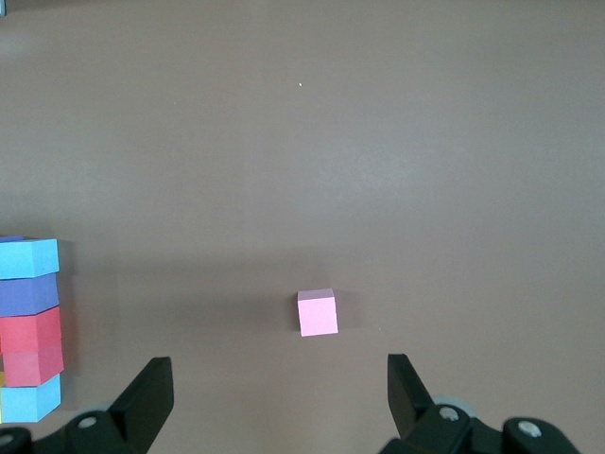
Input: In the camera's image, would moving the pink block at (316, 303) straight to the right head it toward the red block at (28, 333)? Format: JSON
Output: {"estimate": "no"}
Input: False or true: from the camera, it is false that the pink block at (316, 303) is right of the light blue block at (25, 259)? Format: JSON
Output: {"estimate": "false"}
